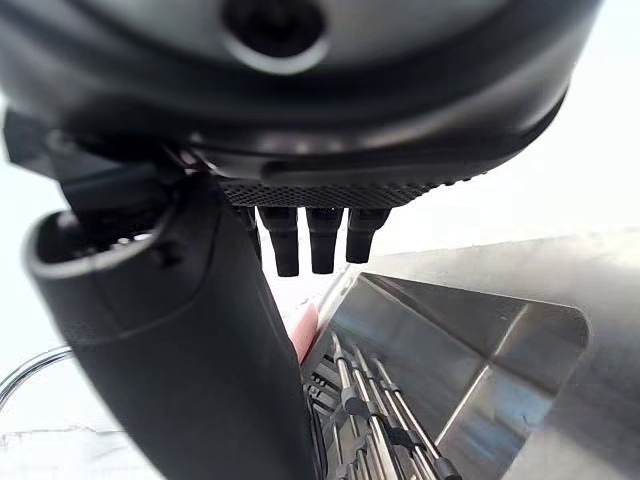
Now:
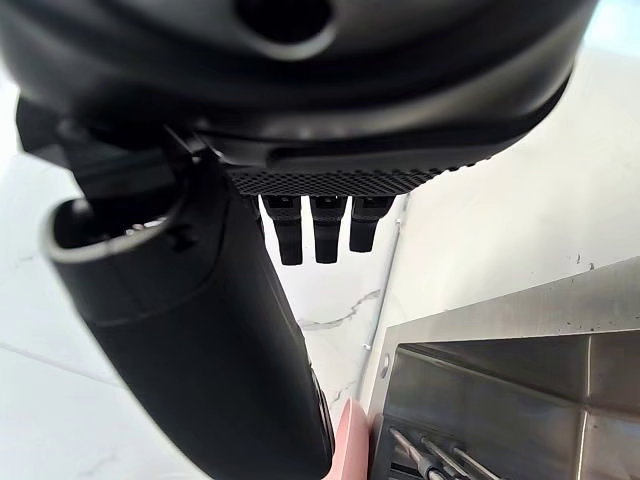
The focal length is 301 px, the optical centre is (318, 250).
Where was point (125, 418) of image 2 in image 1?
hidden
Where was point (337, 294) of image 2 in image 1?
hidden
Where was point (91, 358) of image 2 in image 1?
hidden
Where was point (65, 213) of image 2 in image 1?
on the gripper
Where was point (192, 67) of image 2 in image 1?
on the gripper
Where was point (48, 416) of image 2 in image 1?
hidden
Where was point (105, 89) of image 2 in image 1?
on the gripper
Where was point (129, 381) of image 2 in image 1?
on the gripper
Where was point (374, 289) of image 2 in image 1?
hidden
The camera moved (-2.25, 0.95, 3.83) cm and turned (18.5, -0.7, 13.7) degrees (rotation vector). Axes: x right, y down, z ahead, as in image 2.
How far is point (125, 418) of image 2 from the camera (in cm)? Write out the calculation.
In image 1: hidden, so can't triangulate
Depth by eye ≈ 45.6 cm
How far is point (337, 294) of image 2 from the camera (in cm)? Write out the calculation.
In image 1: hidden, so can't triangulate
Depth by eye ≈ 54.7 cm
